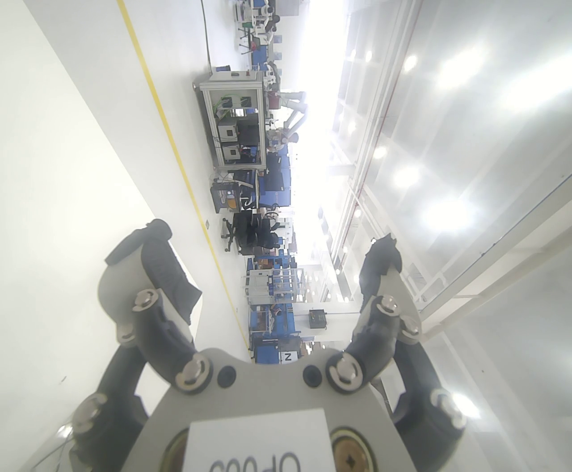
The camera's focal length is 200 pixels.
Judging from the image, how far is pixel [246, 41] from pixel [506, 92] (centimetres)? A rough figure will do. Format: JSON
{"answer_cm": 501}
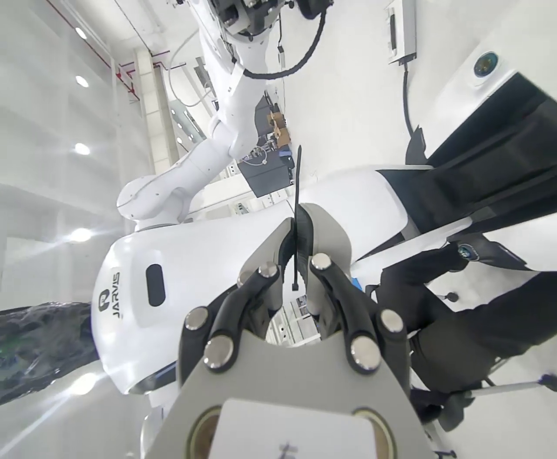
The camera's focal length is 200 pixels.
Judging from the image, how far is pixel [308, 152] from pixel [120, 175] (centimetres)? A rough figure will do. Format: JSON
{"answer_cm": 456}
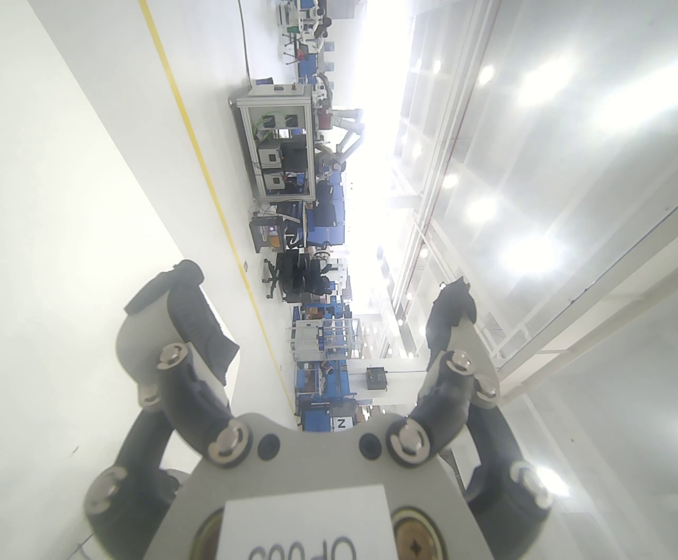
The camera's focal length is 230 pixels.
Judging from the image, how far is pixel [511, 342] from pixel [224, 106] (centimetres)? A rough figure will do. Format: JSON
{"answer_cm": 594}
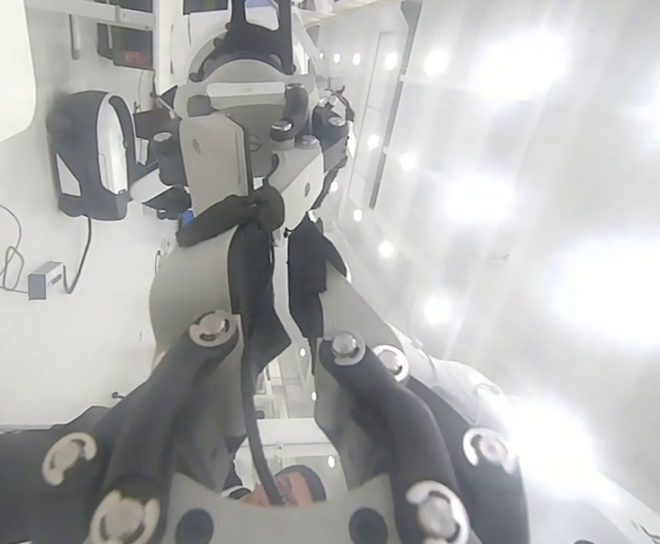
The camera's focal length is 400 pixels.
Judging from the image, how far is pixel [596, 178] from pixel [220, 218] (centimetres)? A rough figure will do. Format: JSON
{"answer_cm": 465}
